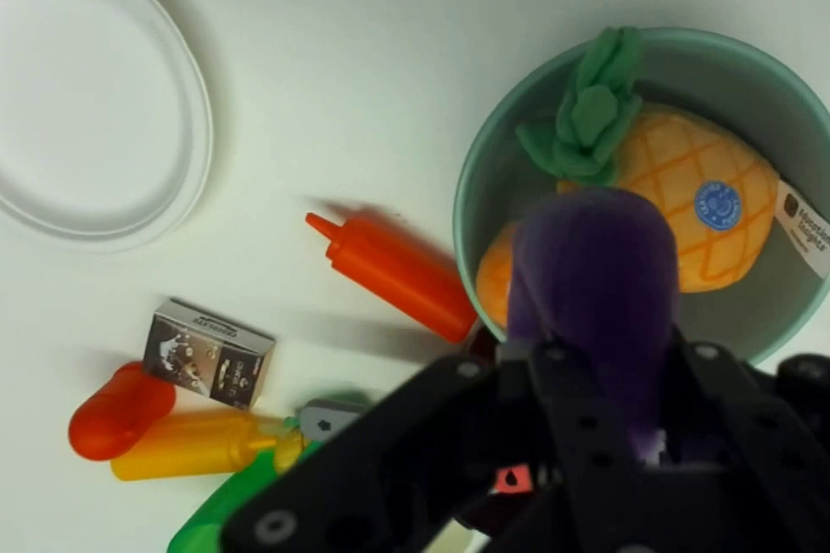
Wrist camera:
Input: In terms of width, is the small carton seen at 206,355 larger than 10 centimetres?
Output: no
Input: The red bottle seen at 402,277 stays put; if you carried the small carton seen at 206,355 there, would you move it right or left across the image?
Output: right
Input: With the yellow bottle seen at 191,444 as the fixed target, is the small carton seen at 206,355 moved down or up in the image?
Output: down
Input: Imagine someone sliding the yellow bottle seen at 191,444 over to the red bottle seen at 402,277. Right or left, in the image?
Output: right
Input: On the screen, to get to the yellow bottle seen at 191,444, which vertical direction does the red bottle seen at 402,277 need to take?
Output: down
